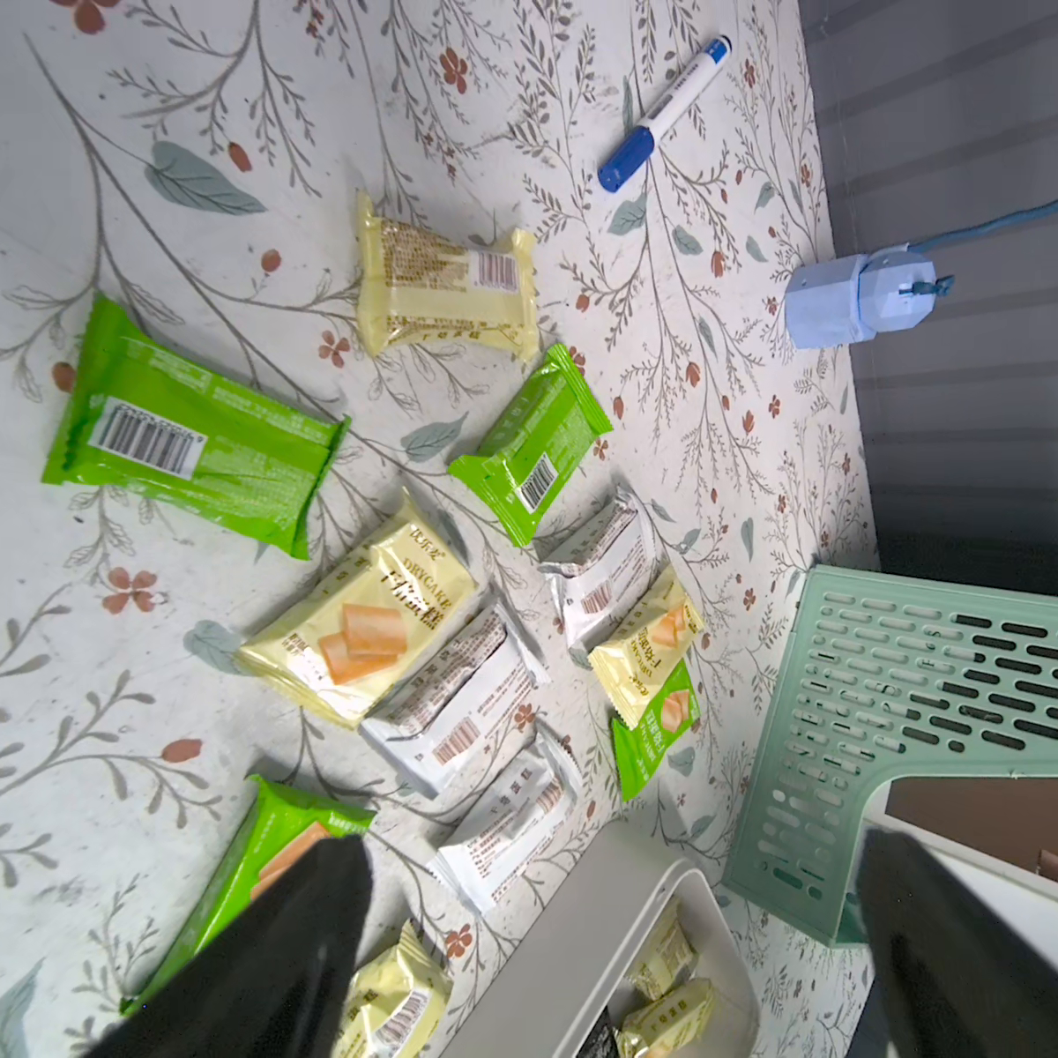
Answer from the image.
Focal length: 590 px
- Which is farther away in this picture, the pale yellow pillow-shaped foil packet located at column 356, row 633 or the green packet located at column 175, row 435?
- The pale yellow pillow-shaped foil packet.
- I want to know how far the white packet located at column 527, row 802 is from the camera.
- About 29.4cm.
- Width of the pale yellow pillow-shaped foil packet located at column 356, row 633 please.
- About 4.7cm.
